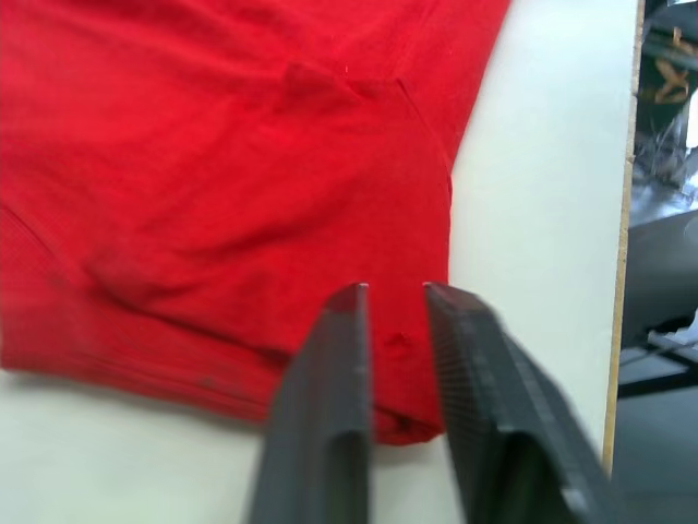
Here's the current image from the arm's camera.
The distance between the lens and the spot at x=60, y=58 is eighteen centimetres.
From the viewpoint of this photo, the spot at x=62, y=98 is seventeen centimetres away.
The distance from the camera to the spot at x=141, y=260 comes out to thirteen centimetres.
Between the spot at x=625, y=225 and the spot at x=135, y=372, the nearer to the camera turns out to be the spot at x=135, y=372.
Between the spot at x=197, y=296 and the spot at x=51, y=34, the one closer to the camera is the spot at x=197, y=296.
